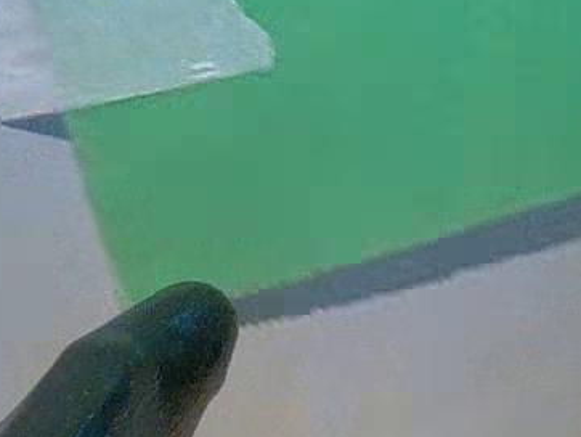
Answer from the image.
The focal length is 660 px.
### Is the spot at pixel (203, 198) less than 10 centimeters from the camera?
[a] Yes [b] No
[b]

